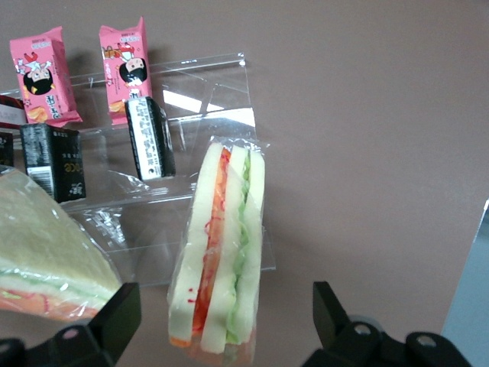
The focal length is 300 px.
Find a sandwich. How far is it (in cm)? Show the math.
Position in the image: (222, 260)
Edge pixels: (181, 249), (261, 256)
Apparent size = √((261 − 181)² + (256 − 249)²) = 80 px
Physical size ≈ 5.2 cm
Distance = focal length × physical size / apparent size = 300 × 5.2 / 80 = 19.5 cm
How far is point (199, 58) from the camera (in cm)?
39.9
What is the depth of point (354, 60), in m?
0.40
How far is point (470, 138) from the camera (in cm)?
40.2
